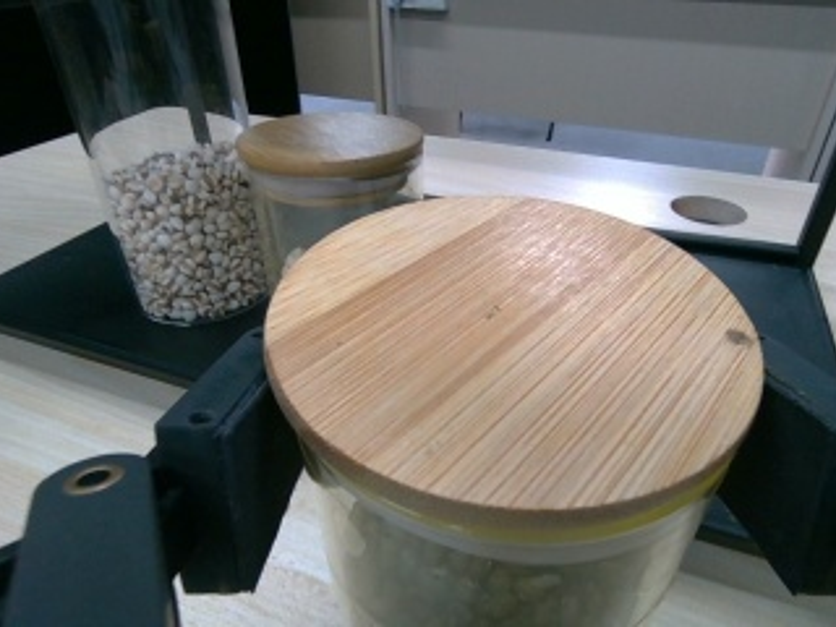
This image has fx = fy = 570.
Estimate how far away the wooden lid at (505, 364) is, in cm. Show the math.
True size ≈ 6.7 cm
Endpoints: (267, 364), (761, 364)
Apparent size = 761 - 267 = 494 px
Distance from the camera = focal length · true size / apparent size = 570 · 6.7 / 494 = 7.7 cm
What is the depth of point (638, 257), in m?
0.10
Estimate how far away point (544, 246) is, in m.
0.10
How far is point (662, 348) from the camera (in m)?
0.08
